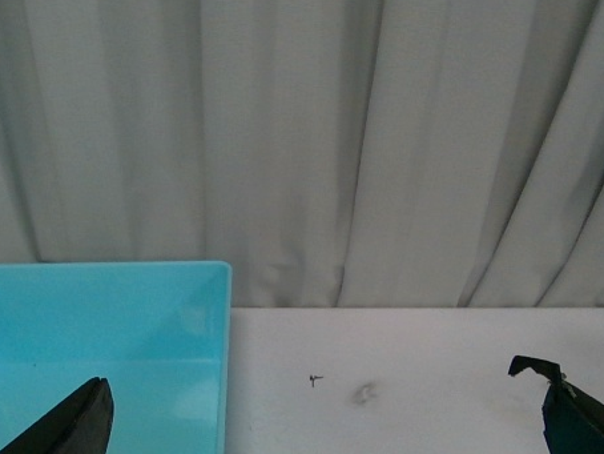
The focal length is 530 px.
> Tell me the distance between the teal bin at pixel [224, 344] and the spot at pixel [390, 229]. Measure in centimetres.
22
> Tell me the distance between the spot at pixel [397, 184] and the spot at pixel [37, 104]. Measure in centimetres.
31
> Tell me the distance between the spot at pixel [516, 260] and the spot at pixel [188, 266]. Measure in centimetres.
33
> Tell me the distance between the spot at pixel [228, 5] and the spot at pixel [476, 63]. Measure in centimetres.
20
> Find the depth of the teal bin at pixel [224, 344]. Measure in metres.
0.36
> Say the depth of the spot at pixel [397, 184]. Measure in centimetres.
48
